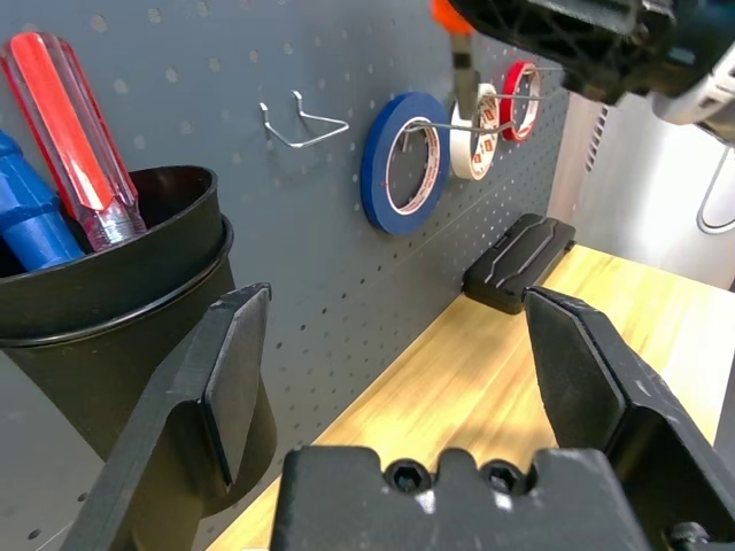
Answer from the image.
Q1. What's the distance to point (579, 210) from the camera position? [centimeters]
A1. 108

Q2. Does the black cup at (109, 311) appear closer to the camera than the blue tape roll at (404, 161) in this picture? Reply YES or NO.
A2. YES

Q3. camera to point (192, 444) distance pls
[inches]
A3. 3

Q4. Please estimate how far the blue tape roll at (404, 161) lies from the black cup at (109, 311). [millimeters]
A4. 303

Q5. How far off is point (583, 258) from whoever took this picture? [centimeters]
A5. 65

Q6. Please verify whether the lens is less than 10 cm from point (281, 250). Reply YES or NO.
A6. NO

